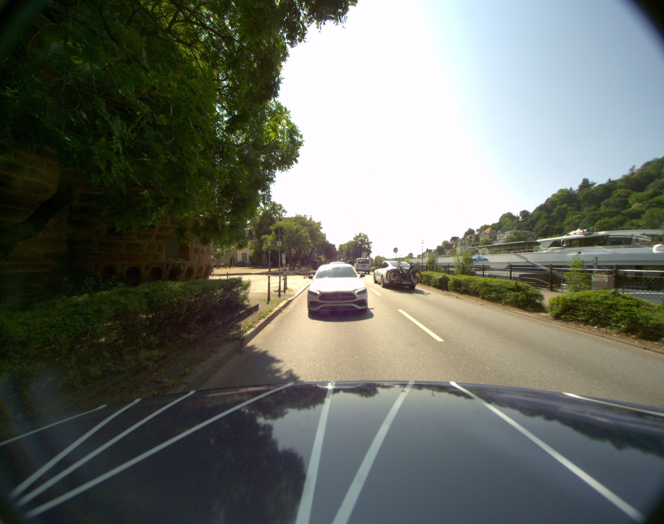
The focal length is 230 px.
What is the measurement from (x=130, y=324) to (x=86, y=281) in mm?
8104

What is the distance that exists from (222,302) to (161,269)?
267 inches

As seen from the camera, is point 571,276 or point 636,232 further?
point 636,232

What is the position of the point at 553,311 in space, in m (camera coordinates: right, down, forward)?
(5.98, 1.28, 6.34)

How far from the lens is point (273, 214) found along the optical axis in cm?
5237

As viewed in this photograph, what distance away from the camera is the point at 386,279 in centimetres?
1250

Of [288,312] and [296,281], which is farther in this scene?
[296,281]

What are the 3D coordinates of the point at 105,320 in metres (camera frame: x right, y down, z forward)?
(-2.46, 0.61, 2.52)

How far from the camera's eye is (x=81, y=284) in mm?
8277

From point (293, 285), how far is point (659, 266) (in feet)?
75.9

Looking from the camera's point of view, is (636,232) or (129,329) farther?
(636,232)

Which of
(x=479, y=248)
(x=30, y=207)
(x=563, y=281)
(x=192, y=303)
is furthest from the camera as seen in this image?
(x=479, y=248)

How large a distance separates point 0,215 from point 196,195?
27.0ft

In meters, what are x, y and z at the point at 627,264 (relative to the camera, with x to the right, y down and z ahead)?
(20.03, 0.00, 15.88)

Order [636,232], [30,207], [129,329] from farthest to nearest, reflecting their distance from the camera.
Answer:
[636,232]
[30,207]
[129,329]

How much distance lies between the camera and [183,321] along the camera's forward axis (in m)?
3.73

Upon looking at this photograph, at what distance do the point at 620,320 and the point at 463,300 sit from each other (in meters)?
5.50

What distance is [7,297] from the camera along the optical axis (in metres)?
6.46

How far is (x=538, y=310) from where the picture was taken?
7.31m

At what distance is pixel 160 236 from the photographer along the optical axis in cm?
974

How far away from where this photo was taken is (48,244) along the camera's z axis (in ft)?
24.7

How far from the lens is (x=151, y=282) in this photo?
9.84 metres

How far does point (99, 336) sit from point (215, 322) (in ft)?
8.81
